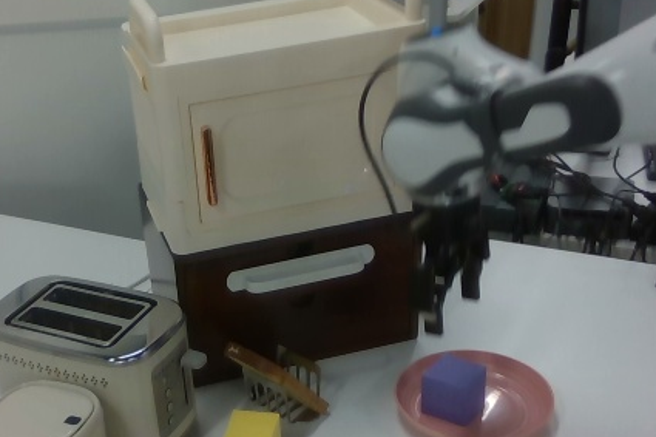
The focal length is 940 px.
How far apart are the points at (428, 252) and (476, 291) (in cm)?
12.2
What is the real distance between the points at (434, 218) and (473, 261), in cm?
10.1
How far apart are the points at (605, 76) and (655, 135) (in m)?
0.060
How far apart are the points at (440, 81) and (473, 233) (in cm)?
18.5
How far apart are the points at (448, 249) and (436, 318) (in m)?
0.082
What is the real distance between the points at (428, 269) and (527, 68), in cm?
23.9
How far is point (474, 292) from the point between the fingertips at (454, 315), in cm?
4.4
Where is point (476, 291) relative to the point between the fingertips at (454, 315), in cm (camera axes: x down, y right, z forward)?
-3.0, 3.0, 1.4
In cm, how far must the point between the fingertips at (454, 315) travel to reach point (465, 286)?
4.6
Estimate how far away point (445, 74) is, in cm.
95.5
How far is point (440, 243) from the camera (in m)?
1.057
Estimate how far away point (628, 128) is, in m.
0.731
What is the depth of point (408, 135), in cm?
87.8
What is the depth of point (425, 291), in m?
1.060
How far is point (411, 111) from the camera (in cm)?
87.8
